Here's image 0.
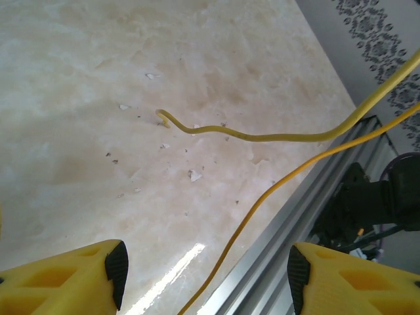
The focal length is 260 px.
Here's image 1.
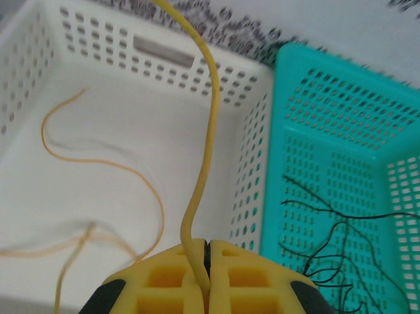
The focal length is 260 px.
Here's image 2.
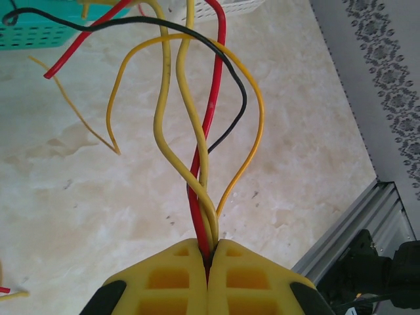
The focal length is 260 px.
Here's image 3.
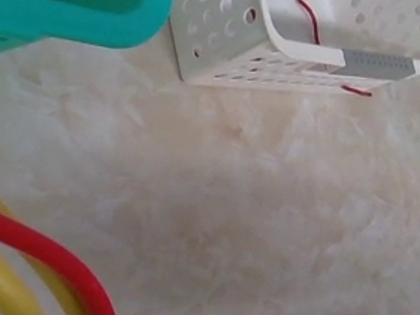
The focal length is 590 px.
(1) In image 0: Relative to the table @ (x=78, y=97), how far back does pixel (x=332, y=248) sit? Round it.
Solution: 13 centimeters
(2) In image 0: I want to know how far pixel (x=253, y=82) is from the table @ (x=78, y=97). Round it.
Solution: 24 centimeters
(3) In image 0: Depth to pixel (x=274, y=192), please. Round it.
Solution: 33 centimeters
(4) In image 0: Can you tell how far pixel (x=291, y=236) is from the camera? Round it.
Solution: 33 centimeters
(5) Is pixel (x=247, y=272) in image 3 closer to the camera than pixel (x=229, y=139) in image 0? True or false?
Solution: false
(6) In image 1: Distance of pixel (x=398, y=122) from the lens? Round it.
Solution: 34 centimeters
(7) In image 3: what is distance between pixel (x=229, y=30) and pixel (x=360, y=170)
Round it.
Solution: 20 centimeters
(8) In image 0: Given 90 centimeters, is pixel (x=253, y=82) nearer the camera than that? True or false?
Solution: true
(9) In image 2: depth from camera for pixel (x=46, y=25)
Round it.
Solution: 20 centimeters
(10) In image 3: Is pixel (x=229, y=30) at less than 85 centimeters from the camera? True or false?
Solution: true
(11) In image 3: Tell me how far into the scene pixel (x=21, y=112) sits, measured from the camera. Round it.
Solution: 30 centimeters
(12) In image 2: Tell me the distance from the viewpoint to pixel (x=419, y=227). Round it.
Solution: 64 centimeters
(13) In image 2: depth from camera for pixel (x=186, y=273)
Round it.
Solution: 7 centimeters
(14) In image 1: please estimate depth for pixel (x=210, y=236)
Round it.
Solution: 28 centimeters
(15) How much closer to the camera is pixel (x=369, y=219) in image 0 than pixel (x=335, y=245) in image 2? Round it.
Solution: 10 centimeters
